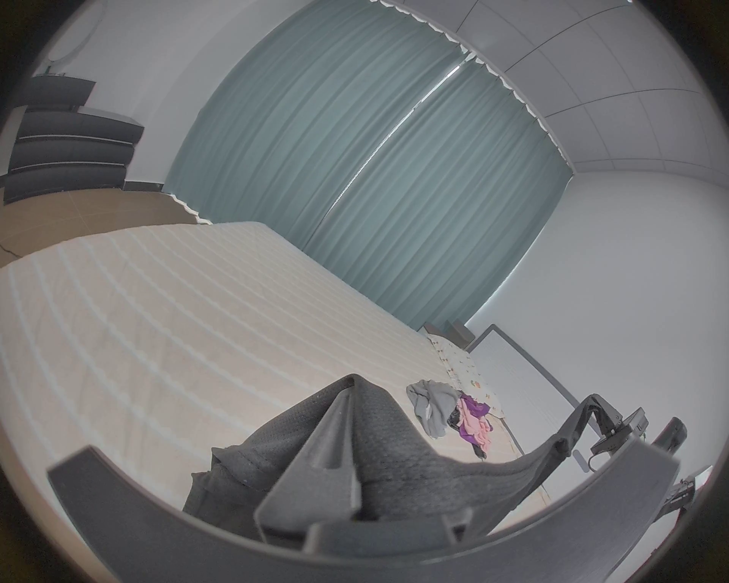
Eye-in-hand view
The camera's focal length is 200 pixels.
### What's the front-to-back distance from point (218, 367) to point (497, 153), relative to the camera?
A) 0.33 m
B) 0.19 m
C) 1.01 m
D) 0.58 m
C

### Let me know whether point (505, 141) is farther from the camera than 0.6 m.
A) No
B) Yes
B

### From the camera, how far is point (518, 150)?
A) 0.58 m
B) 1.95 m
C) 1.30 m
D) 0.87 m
C

